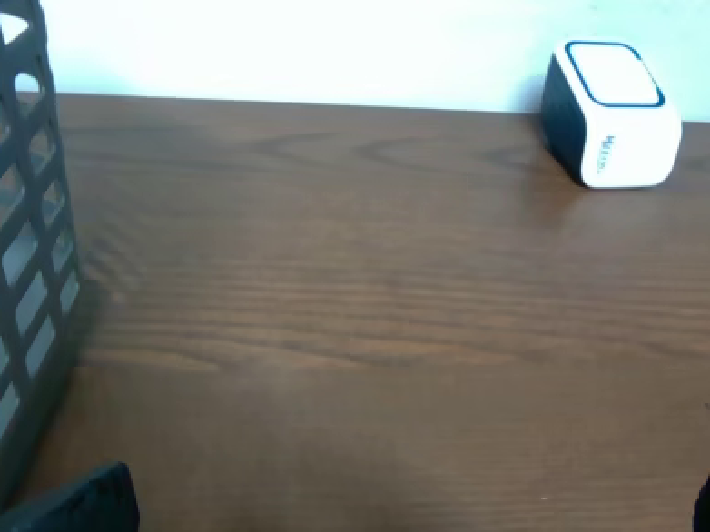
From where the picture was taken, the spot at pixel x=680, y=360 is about 32 cm away.
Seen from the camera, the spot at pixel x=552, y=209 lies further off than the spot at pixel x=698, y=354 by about 12 cm.
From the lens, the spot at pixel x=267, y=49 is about 55 cm away.
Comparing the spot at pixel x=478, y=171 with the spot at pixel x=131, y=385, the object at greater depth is the spot at pixel x=478, y=171.
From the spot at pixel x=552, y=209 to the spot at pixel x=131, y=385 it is 32 cm.
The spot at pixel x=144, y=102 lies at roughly 56 cm from the camera.
